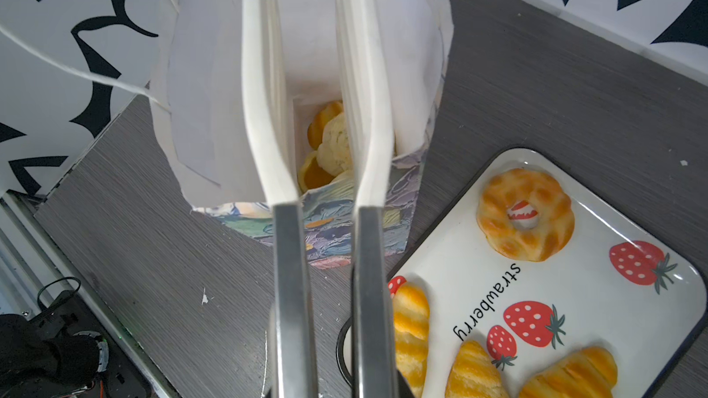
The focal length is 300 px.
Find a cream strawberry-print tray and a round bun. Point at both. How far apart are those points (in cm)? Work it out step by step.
Cream strawberry-print tray: at (617, 293), depth ≈ 33.4 cm
Round bun: at (526, 218), depth ≈ 35.1 cm
Gap in the image plane ≈ 12.3 cm
Depth gap = 35.1 − 33.4 = 1.7 cm
Distance = √(gap in the image plane² + depth gap²) = √(12.3² + 1.7²) = 12.4 cm
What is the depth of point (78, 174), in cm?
48.1
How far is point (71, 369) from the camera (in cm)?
34.4
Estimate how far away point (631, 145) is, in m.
0.370
